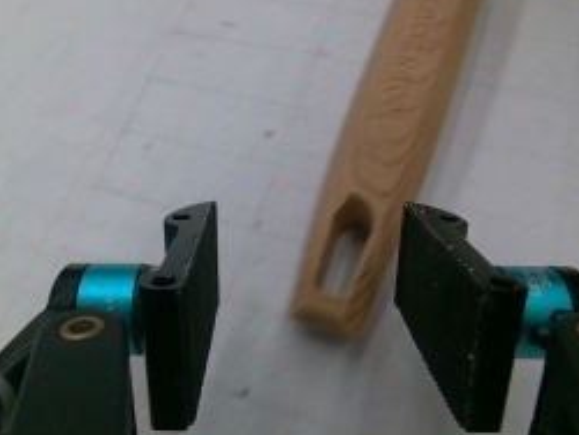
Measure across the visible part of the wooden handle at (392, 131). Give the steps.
Real size ≈ 2.2 cm
Endpoints: (349, 116), (434, 146)
Apparent size = √((434 − 349)² + (146 − 116)²) = 90 px
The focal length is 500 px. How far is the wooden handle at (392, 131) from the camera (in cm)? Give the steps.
Distance = focal length × real size / apparent size = 500 × 2.2 / 90 = 12.2 cm
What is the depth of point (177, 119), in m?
0.147
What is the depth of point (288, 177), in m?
0.134
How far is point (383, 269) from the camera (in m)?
0.118
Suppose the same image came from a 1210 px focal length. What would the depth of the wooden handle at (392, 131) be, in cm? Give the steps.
Distance = focal length × real size / apparent size = 1210 × 2.2 / 90 = 29.6 cm
